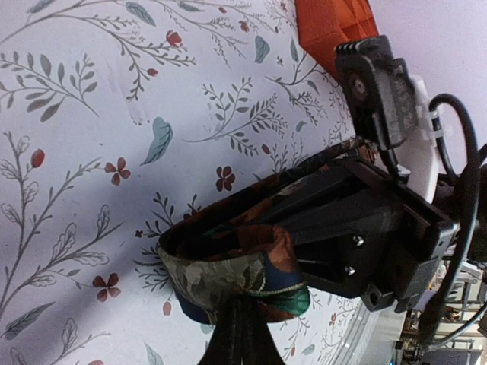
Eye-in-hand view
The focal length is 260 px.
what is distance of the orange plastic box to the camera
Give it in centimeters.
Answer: 23.6 cm
